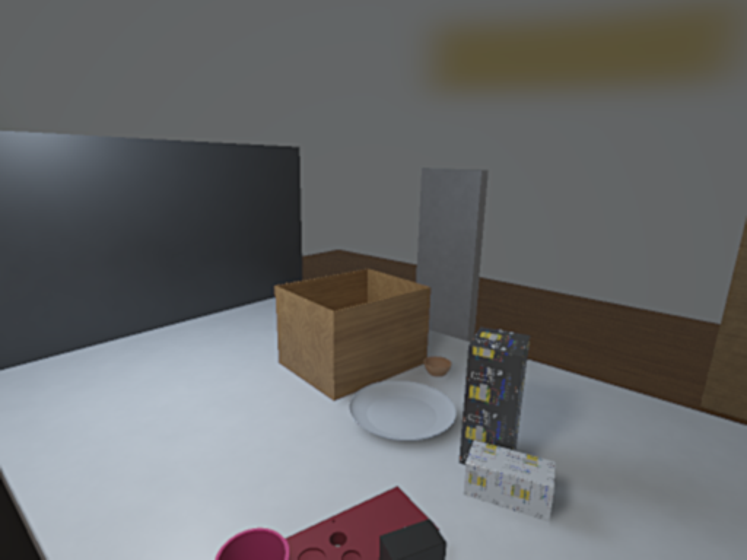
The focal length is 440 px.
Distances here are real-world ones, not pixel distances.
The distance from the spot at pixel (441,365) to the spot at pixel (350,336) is 281 mm.
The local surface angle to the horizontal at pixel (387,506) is 0°.
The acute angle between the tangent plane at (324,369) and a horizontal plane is 90°.
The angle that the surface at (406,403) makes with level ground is 1°.
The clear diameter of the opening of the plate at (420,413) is 208 mm.
